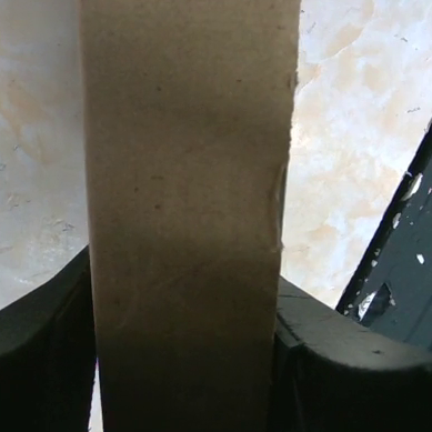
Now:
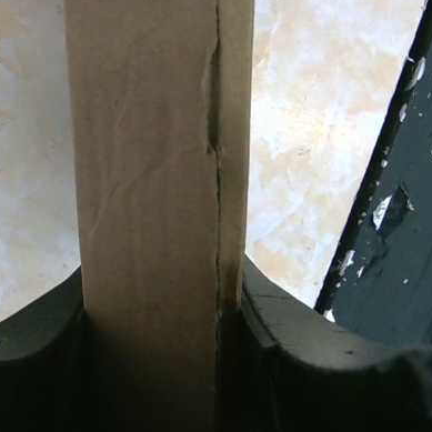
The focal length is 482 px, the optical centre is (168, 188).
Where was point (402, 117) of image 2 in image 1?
[395, 224]
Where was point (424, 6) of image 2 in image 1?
[427, 128]
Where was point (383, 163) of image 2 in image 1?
[373, 263]
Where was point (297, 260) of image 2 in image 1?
hidden
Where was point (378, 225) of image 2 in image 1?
[362, 316]
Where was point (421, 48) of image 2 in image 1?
[419, 165]
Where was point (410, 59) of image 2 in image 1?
[409, 173]
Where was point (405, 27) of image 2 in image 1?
[408, 145]
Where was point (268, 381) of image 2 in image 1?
on the gripper
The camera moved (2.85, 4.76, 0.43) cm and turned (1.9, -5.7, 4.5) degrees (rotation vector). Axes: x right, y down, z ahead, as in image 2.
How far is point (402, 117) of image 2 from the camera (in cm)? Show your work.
Same point in image 1: (395, 224)
Lens distortion: small
Corrected for the turn = (395, 224) rotated by (-1.9, 5.7, -4.5) degrees = (460, 222)
Parallax in y = 222 - 117 = 105 px
Pixels from centre = 222 - 188 = 34 px
Depth = (focal length · move down - pixels from centre · move ahead) / parallax = (482 · 4.76 - 34 · 0.43) / 105 = (2294.32 - 14.62) / 105 = 2279.7 / 105 = 21.7 cm
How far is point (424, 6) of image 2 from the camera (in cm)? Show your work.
Same point in image 1: (427, 128)
Lens distortion: small
Corrected for the turn = (427, 128) rotated by (-1.9, 5.7, -4.5) degrees = (486, 118)
Parallax in y = 118 - 6 = 112 px
Pixels from centre = 118 - 188 = -70 px
Depth = (focal length · move down - pixels from centre · move ahead) / parallax = (482 · 4.76 - (-70) · 0.43) / 112 = (2294.32 - (-30.1)) / 112 = 2324.42 / 112 = 20.8 cm
